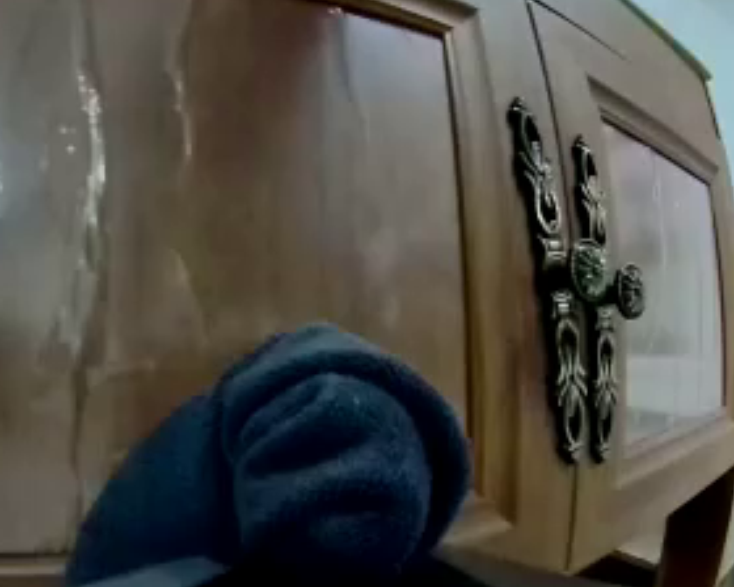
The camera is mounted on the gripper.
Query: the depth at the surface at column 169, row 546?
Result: I'd say 7.1 centimetres.
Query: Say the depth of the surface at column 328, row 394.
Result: It's about 7.9 centimetres away.
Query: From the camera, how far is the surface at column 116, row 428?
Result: About 8.6 centimetres from the camera.
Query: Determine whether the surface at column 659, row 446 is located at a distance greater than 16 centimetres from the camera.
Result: Yes.
